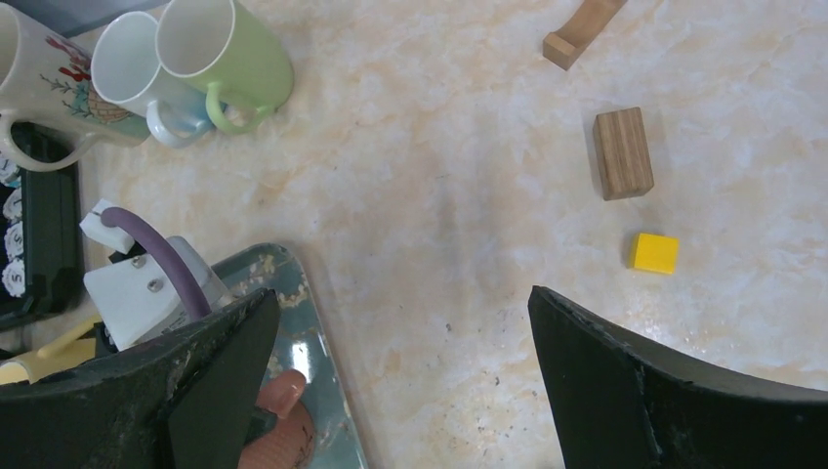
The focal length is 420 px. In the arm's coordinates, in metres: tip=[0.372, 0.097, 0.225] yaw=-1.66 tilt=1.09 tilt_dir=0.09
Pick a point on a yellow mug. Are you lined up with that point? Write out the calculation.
Yellow mug: at (67, 352)
Where the gripper would land if it went straight down: (485, 309)
Gap right in the image ≈ -0.353 m
Gap up in the image ≈ -0.040 m
Image right, in the arm's axes = (cos(yaw), sin(yaw)) = (cos(-1.66), sin(-1.66)) = (-0.089, -0.996)
Image up, in the arm's axes = (-sin(yaw), cos(yaw)) = (0.996, -0.089)
Move = gap right * image right + gap up * image up = -0.353 * (-0.089, -0.996) + (-0.040) * (0.996, -0.089) = (-0.008, 0.355) m
Target = tip + move = (0.372, 0.097) + (-0.008, 0.355) = (0.364, 0.452) m
Distance to move = sqrt((-0.008)^2 + 0.355^2) = 0.355 m
Lined up (within 0.02 m)? 0.355 >= 0.02, so no
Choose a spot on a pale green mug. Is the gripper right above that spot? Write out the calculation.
Pale green mug: at (231, 58)
Where the gripper would land if it went straight down: (485, 309)
Gap right in the image ≈ -0.184 m
Gap up in the image ≈ 0.196 m
Image right, in the arm's axes = (cos(yaw), sin(yaw)) = (cos(-1.66), sin(-1.66)) = (-0.089, -0.996)
Image up, in the arm's axes = (-sin(yaw), cos(yaw)) = (0.996, -0.089)
Move = gap right * image right + gap up * image up = -0.184 * (-0.089, -0.996) + 0.196 * (0.996, -0.089) = (0.212, 0.166) m
Target = tip + move = (0.372, 0.097) + (0.212, 0.166) = (0.584, 0.263) m
Distance to move = sqrt(0.212^2 + 0.166^2) = 0.269 m
Lined up (within 0.02 m)? 0.269 >= 0.02, so no
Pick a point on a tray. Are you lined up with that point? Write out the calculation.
Tray: at (263, 266)
Where the gripper would land if it went straight down: (485, 309)
Gap right in the image ≈ -0.212 m
Gap up in the image ≈ 0.040 m
Image right, in the arm's axes = (cos(yaw), sin(yaw)) = (cos(-1.66), sin(-1.66)) = (-0.089, -0.996)
Image up, in the arm's axes = (-sin(yaw), cos(yaw)) = (0.996, -0.089)
Move = gap right * image right + gap up * image up = -0.212 * (-0.089, -0.996) + 0.040 * (0.996, -0.089) = (0.059, 0.208) m
Target = tip + move = (0.372, 0.097) + (0.059, 0.208) = (0.431, 0.305) m
Distance to move = sqrt(0.059^2 + 0.208^2) = 0.216 m
Lined up (within 0.02 m)? 0.216 >= 0.02, so no
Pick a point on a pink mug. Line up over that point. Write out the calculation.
Pink mug: at (280, 449)
Where the gripper would land if it went straight down: (485, 309)
Gap right in the image ≈ -0.155 m
Gap up in the image ≈ -0.109 m
Image right, in the arm's axes = (cos(yaw), sin(yaw)) = (cos(-1.66), sin(-1.66)) = (-0.089, -0.996)
Image up, in the arm's axes = (-sin(yaw), cos(yaw)) = (0.996, -0.089)
Move = gap right * image right + gap up * image up = -0.155 * (-0.089, -0.996) + (-0.109) * (0.996, -0.089) = (-0.095, 0.164) m
Target = tip + move = (0.372, 0.097) + (-0.095, 0.164) = (0.277, 0.261) m
Distance to move = sqrt((-0.095)^2 + 0.164^2) = 0.190 m
Lined up before moving (within 0.02 m)? 0.190 >= 0.02, so no
